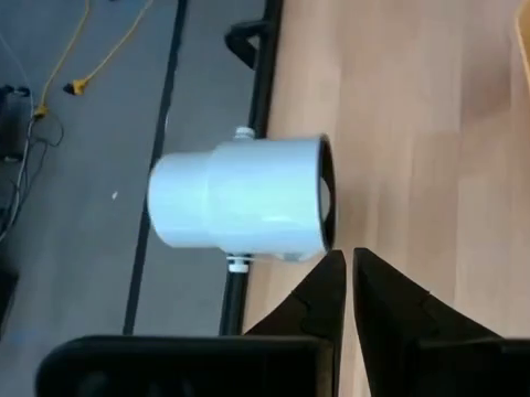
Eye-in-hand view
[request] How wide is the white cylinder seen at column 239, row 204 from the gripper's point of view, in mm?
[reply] 99
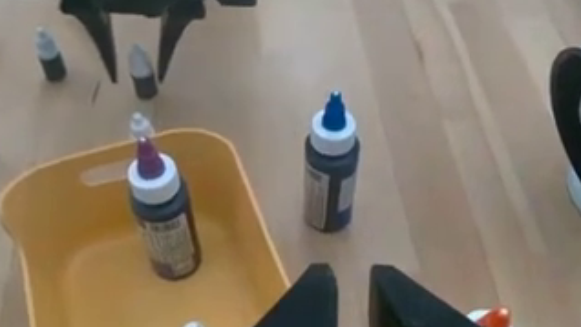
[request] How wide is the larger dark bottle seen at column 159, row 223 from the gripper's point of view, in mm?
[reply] 34
